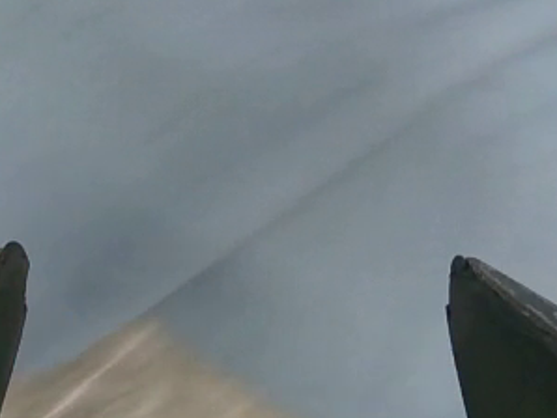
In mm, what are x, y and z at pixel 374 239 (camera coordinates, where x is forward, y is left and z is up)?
(328, -43, -14)

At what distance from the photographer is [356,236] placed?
32.4 cm

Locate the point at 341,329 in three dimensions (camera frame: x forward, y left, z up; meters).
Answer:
(0.330, -0.028, -0.054)

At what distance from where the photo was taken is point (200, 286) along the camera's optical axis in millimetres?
303

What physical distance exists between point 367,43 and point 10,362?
21.6 cm

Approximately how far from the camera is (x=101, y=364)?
0.29m

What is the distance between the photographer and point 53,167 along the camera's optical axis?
274mm

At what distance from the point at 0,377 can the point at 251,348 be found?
0.19 m

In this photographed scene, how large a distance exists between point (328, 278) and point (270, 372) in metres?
0.05

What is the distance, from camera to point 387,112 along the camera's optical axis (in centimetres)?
32.0

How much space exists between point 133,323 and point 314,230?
3.36 inches

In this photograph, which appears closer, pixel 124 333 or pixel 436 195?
pixel 124 333

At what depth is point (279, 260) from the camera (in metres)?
0.31

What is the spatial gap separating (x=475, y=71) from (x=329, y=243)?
103 mm

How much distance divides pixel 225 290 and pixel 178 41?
0.339 ft

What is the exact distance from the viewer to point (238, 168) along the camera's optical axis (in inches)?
11.79

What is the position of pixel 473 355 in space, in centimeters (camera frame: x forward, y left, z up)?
(13.3, -3.5, -2.6)

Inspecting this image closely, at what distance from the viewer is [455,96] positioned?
1.083 feet

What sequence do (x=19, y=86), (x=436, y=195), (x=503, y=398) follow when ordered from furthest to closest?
(x=436, y=195) → (x=19, y=86) → (x=503, y=398)

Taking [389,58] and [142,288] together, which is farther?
[389,58]

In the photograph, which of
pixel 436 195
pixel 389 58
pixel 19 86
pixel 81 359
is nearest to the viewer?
pixel 19 86

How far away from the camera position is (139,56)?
27.8cm
